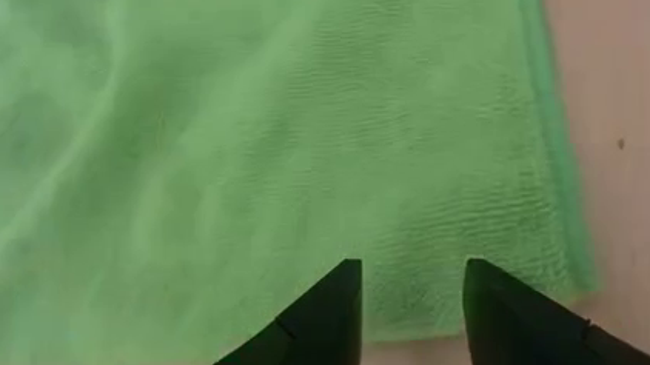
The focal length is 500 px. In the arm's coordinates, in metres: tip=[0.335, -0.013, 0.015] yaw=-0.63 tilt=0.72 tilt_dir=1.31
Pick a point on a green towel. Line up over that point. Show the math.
Green towel: pixel (197, 107)
Spot straight below the gripper: (426, 301)
Error right in the image ≈ -0.071 m
Error up in the image ≈ 0.066 m
Image right, in the arm's axes = (cos(yaw), sin(yaw)) = (cos(-0.63), sin(-0.63)) = (0.808, -0.589)
Image up, in the arm's axes = (-sin(yaw), cos(yaw)) = (0.589, 0.808)
Move = error right * image right + error up * image up = -0.071 * (0.808, -0.589) + 0.066 * (0.589, 0.808) = (-0.018, 0.095) m
New position = tip + move = (0.335, -0.013) + (-0.018, 0.095) = (0.317, 0.082) m
Distance to move = sqrt((-0.018)^2 + 0.095^2) = 0.097 m
Already lined up (within 0.02 m)? 0.097 >= 0.02, so no
